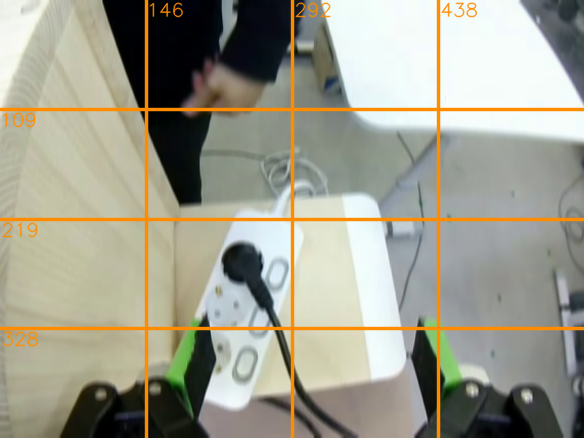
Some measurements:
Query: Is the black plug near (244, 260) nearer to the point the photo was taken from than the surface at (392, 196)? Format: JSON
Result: {"result": true}
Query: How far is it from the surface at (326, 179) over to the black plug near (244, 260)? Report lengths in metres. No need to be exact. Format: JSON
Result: {"result_m": 1.2}
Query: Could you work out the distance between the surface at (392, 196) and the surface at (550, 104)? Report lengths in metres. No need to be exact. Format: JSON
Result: {"result_m": 0.5}
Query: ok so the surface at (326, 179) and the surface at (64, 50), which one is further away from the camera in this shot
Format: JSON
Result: {"result": "surface at (326, 179)"}
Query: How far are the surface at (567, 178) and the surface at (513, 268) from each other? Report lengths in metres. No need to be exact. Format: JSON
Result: {"result_m": 0.8}
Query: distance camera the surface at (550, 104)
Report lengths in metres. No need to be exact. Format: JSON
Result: {"result_m": 0.6}
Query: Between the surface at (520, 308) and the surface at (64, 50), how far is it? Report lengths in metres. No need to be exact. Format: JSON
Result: {"result_m": 1.7}
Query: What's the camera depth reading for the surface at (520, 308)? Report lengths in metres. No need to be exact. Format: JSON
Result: {"result_m": 1.4}
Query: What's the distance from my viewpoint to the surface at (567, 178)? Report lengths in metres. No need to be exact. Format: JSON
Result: {"result_m": 1.7}
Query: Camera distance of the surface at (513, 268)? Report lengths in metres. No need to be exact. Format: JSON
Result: {"result_m": 1.4}
